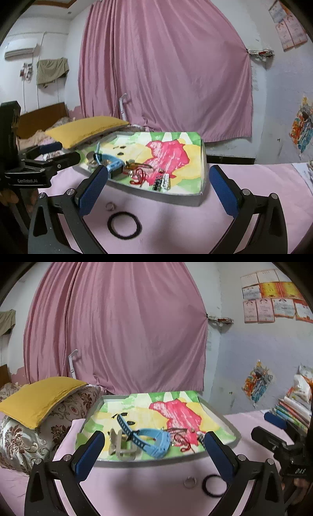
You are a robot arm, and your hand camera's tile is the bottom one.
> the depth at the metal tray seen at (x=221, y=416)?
30.9 cm
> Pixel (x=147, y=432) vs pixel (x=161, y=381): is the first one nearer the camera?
yes
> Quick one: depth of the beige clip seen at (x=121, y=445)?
19.2 cm
